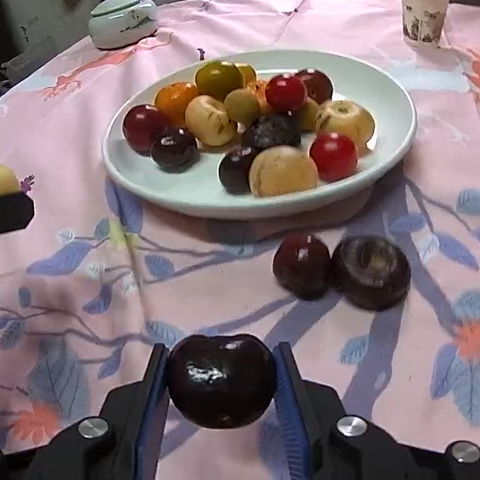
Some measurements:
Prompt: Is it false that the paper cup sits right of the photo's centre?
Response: no

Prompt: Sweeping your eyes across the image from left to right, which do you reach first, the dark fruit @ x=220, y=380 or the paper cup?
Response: the dark fruit

